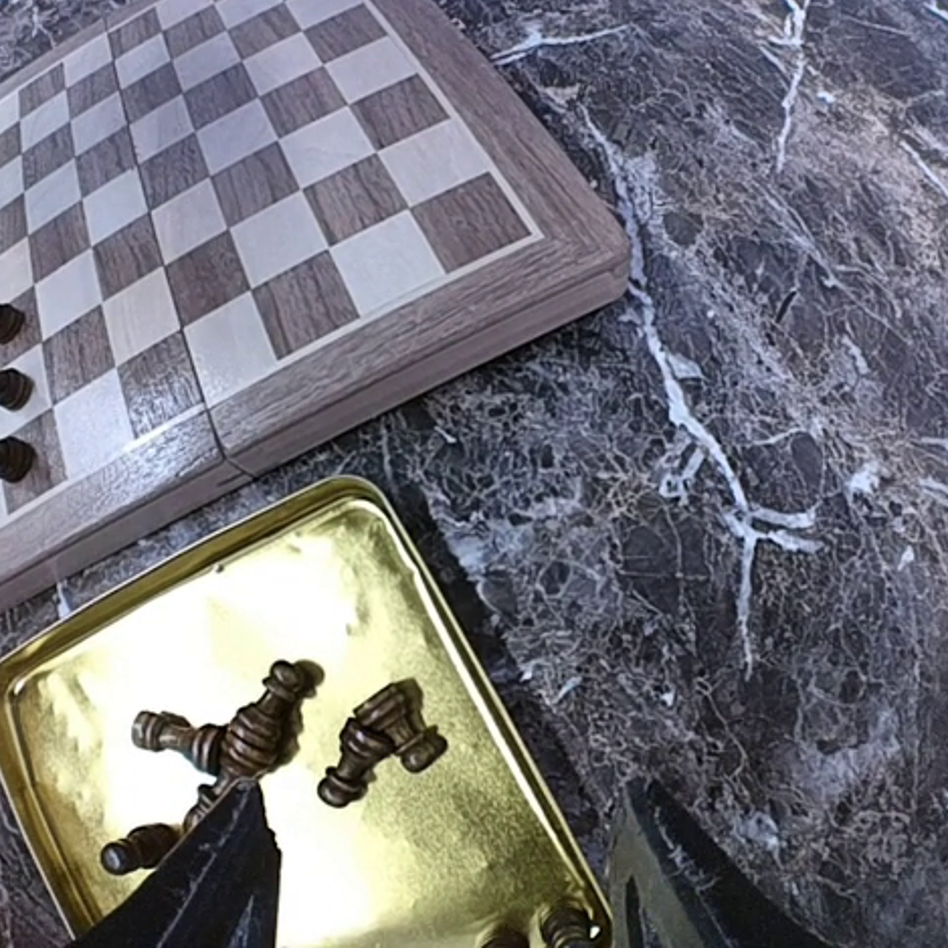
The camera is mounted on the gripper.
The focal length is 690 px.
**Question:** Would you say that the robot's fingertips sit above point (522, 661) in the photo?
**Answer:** nope

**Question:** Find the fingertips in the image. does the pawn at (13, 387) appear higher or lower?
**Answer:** higher

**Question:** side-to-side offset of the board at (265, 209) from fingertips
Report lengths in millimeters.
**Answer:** left: 64mm

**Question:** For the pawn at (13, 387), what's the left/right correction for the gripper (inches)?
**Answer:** left: 6.2in

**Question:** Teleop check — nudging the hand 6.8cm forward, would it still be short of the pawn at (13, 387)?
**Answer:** yep

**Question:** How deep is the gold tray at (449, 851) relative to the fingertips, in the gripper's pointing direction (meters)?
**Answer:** 0.057m

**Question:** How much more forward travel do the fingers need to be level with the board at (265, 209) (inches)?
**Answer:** 7.3in

